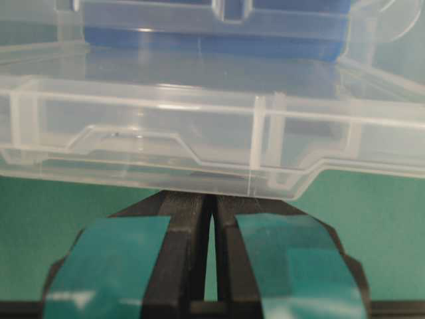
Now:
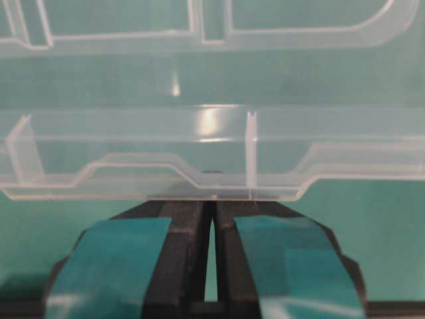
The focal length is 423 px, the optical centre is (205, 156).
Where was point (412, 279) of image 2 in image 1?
out of view
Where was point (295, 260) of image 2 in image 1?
on the gripper
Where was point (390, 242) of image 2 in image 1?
out of view
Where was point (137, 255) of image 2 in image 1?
on the gripper
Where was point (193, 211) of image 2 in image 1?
on the gripper
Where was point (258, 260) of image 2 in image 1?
on the gripper
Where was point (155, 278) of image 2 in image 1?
on the gripper
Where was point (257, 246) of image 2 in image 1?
on the gripper
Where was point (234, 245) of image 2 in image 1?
on the gripper
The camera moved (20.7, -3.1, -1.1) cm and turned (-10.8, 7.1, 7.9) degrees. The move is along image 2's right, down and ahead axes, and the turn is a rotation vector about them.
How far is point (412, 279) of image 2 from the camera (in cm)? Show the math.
Same point in image 1: out of view, so can't triangulate
Depth ≈ 36.8 cm
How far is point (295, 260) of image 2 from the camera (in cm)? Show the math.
Same point in image 1: it moves with the camera, so can't triangulate
Depth ≈ 7.5 cm
